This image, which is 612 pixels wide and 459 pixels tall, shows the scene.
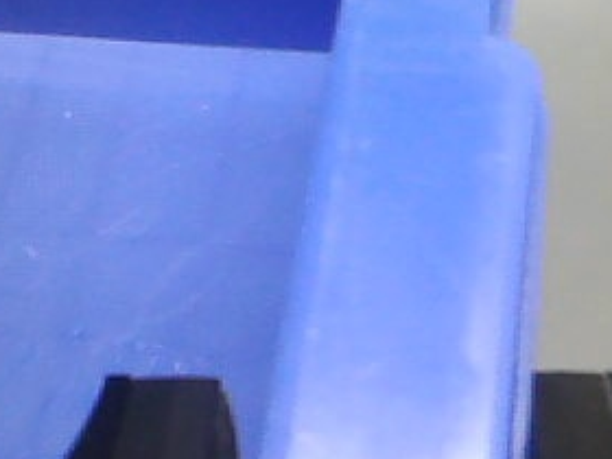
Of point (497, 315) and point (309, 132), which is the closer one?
point (497, 315)

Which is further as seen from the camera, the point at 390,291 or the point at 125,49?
the point at 125,49

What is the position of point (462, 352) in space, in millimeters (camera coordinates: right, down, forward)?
(14, 11, 97)

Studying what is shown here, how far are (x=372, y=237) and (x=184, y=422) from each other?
0.97 inches

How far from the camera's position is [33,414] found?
27.8 cm

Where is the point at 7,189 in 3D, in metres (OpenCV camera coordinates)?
(-0.083, -0.012, 0.306)

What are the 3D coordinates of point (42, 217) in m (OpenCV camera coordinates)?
(-0.072, -0.004, 0.299)

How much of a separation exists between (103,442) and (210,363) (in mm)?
178

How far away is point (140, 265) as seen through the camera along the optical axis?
29.0 centimetres

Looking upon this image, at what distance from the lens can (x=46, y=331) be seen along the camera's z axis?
286 mm

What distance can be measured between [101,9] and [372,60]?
0.202 metres

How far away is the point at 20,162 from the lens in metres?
0.310

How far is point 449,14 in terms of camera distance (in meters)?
0.113

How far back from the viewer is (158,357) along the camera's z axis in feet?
0.906

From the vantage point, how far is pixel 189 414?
4.09 inches

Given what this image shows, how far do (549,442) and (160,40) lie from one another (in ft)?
0.781

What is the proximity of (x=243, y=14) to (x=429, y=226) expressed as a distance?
0.659ft

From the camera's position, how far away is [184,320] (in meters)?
0.282

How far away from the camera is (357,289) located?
0.332 feet

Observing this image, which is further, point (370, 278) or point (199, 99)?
point (199, 99)

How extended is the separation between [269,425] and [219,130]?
0.217 m
